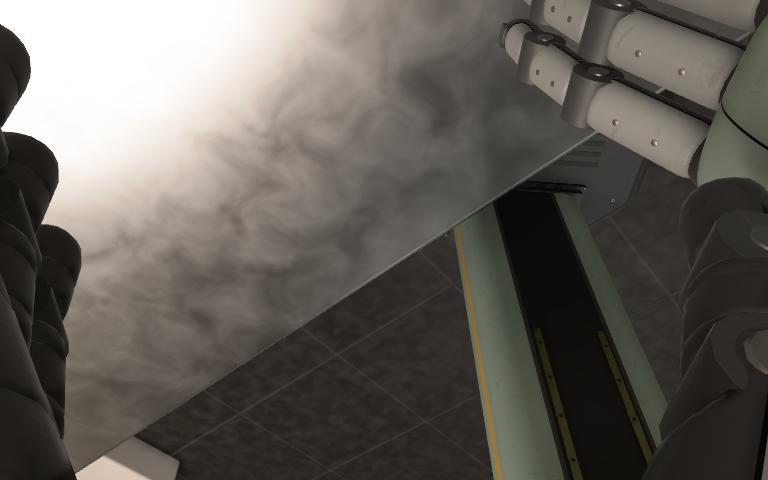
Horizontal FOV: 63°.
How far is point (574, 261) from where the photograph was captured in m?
1.009

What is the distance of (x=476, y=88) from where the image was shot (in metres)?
0.504

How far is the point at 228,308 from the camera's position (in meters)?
0.649

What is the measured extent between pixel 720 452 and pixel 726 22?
137 mm

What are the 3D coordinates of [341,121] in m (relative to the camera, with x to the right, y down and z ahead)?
(-0.035, -0.098, 0.521)

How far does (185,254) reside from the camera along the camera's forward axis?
60.5 cm

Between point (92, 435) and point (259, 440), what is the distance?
137.6 cm

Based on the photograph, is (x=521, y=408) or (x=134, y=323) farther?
(x=521, y=408)

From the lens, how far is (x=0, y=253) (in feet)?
0.324

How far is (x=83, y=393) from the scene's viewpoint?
0.729m

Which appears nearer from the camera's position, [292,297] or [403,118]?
[403,118]

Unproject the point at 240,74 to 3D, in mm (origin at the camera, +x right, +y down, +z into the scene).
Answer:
(-113, -130, 495)

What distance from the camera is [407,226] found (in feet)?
1.926

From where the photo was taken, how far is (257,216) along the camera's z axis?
1.898 ft

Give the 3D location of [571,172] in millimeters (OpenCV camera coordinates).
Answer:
(347, -125, 1166)

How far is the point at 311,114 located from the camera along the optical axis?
1.695ft

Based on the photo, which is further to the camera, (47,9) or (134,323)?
(134,323)

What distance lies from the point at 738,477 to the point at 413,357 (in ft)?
5.915

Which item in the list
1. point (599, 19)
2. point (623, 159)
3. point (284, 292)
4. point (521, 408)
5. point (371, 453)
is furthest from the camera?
point (371, 453)

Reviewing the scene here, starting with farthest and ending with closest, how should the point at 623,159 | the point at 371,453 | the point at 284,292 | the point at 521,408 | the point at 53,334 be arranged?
the point at 371,453
the point at 623,159
the point at 521,408
the point at 284,292
the point at 53,334

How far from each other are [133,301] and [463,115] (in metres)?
0.381

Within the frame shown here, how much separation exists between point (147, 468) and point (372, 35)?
194.1 cm

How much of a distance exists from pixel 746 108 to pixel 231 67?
410 mm
